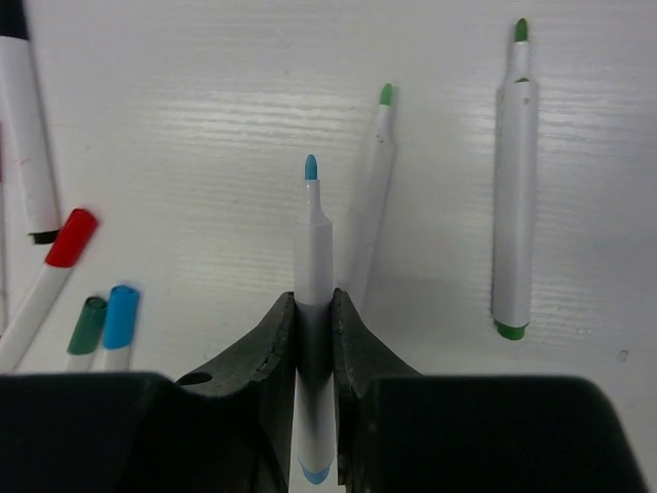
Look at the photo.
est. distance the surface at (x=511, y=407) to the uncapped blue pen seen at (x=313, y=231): 96 millimeters
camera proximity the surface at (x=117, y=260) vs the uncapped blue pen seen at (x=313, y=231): the uncapped blue pen seen at (x=313, y=231)
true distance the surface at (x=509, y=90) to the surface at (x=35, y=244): 226 millimeters
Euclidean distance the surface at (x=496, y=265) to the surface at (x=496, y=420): 131 millimeters
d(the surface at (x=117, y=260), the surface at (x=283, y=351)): 139 millimeters
